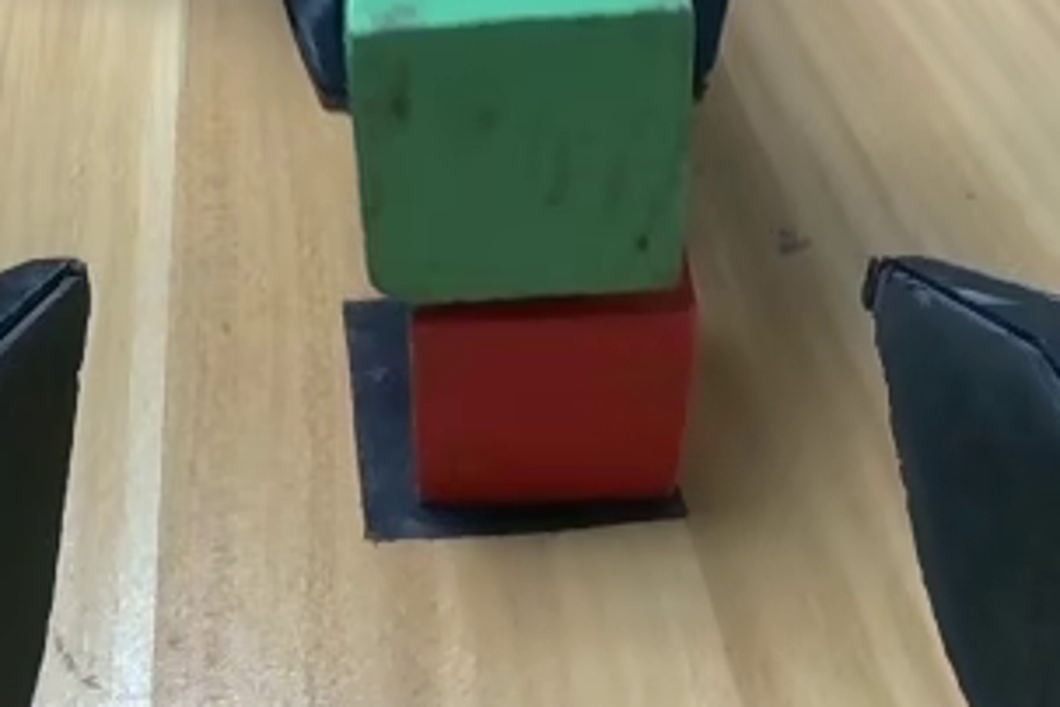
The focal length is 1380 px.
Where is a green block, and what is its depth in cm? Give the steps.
Location: (519, 26)
Edges: (353, 102), (688, 83)
Span in pixels = √((688 − 353)² + (102 − 83)²) = 336 px
True span ≈ 3.9 cm
Distance = focal length × true span ÷ span in pixels = 1380 × 3.9 ÷ 336 = 16.0 cm
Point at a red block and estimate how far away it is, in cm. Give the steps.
Location: (543, 397)
Edges: (415, 394), (691, 381)
Span in pixels = √((691 − 415)² + (394 − 381)²) = 276 px
True span ≈ 3.9 cm
Distance = focal length × true span ÷ span in pixels = 1380 × 3.9 ÷ 276 = 19.5 cm
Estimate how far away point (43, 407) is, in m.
0.109
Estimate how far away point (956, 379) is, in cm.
10.4
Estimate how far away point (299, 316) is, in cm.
24.2
